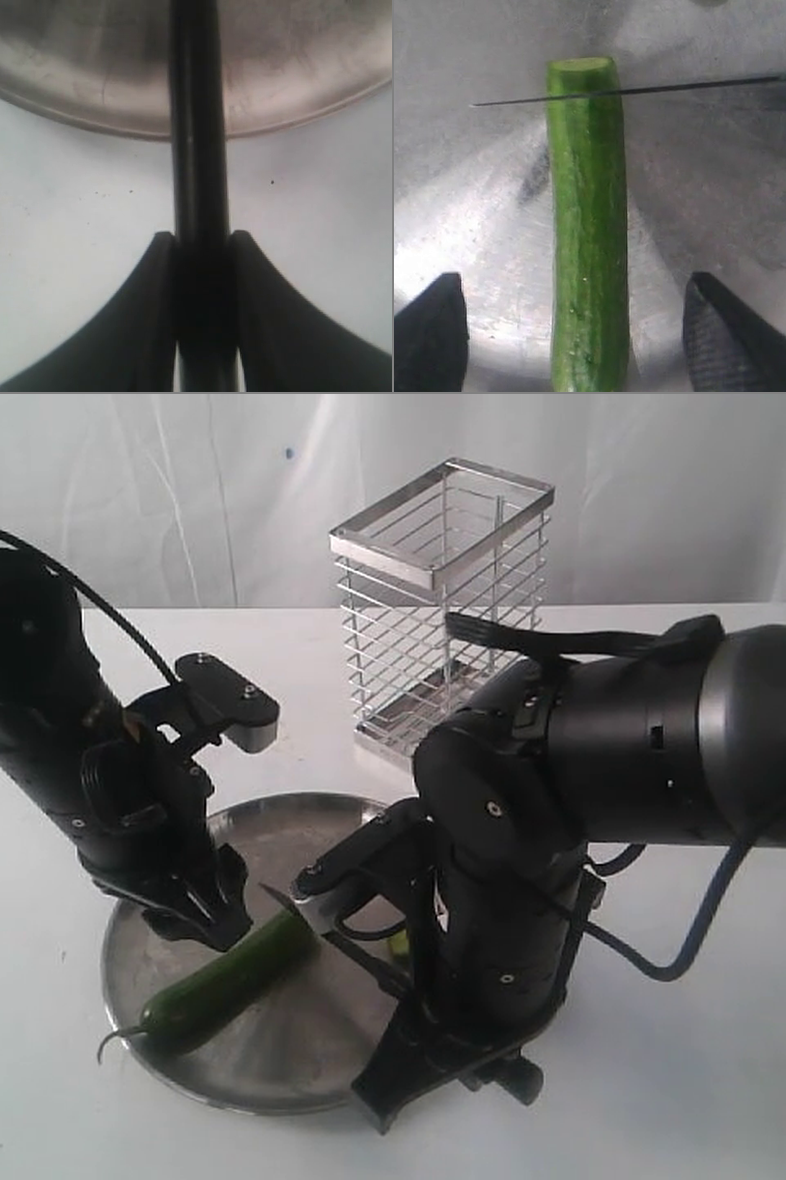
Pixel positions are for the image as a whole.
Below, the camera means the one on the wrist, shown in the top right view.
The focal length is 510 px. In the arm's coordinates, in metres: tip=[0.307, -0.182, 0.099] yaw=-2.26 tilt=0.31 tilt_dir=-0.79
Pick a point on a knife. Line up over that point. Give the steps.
Knife: pixel (675, 85)
Spot straight below the gripper: (570, 260)
Gap right in the picture: about 0.041 m
Gap up in the picture: about 0.062 m
Picture right, in the arm's axes = (cos(yaw), sin(yaw)) = (cos(-2.26), sin(-2.26)) = (-0.636, -0.772)
Picture up, in the arm's axes = (-sin(yaw), cos(yaw)) = (0.772, -0.636)
Move = gap right * picture right + gap up * picture up = 0.041 * (-0.636, -0.772) + 0.062 * (0.772, -0.636) = (0.022, -0.071) m
New position = tip + move = (0.307, -0.182) + (0.022, -0.071) = (0.329, -0.253) m
Distance to move = sqrt(0.022^2 + (-0.071)^2) = 0.074 m
Lined up already (within 0.02 m)? 0.074 >= 0.02, so no
